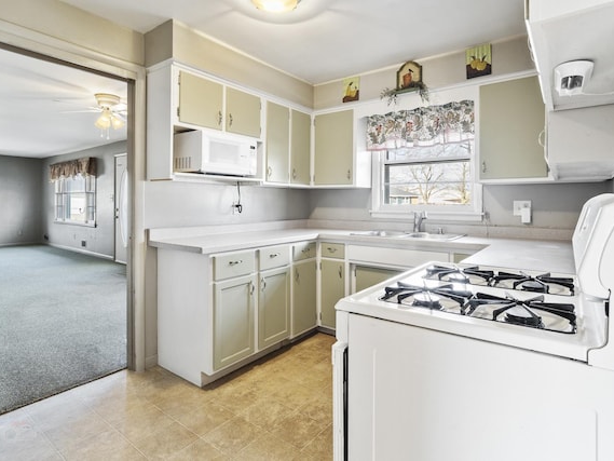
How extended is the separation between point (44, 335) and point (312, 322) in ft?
7.67

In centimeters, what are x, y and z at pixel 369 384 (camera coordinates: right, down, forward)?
(19, 46, 107)

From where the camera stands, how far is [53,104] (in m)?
4.64

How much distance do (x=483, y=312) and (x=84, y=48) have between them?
2640mm

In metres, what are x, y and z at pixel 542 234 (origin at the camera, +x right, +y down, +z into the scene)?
(1.78, 0.03, 2.70)

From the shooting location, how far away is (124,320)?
3.69 meters

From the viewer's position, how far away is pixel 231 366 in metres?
2.51

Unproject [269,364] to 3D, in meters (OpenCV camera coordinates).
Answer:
(-0.28, 0.99, 2.70)

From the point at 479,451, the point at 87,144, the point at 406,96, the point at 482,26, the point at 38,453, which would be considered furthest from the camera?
the point at 87,144

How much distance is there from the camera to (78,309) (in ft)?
13.2

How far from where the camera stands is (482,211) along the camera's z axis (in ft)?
9.73

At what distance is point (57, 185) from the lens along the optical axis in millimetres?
9138

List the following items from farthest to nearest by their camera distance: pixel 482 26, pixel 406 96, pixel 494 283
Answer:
pixel 406 96
pixel 482 26
pixel 494 283

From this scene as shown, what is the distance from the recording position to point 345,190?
3.76 metres

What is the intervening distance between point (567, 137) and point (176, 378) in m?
2.60

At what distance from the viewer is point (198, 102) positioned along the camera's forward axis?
2.58m

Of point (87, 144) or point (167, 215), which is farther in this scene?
point (87, 144)

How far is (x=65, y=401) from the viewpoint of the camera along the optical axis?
2221 mm

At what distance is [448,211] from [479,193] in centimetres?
30

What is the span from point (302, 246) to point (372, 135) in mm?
1240

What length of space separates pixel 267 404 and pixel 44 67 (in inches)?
140

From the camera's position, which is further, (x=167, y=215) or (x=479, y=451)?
(x=167, y=215)

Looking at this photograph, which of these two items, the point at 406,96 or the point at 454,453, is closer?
the point at 454,453
